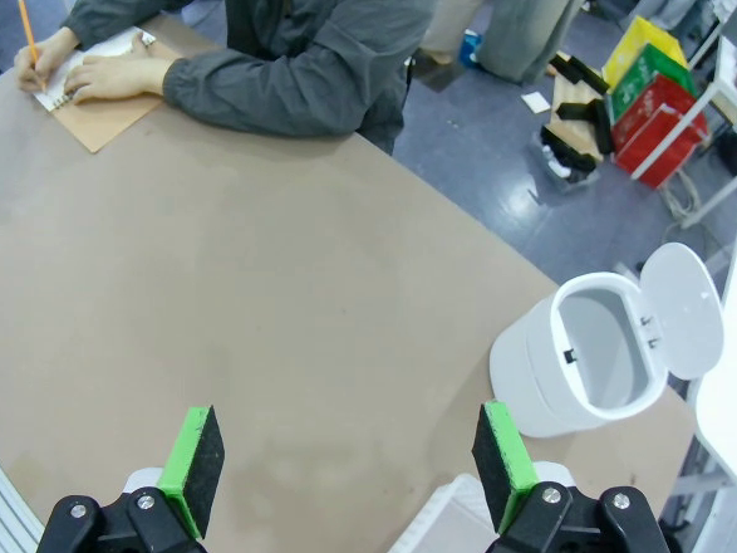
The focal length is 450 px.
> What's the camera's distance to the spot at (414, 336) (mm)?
It's about 478mm away.
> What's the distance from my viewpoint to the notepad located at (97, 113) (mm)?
Its depth is about 540mm.
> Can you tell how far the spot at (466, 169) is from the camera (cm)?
Close to 174.2cm.
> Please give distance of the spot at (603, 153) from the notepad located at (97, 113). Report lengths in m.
I get 2.017m.
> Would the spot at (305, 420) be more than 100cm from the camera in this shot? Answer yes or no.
No
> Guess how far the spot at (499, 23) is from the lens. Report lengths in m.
Somewhere near 1.736m.
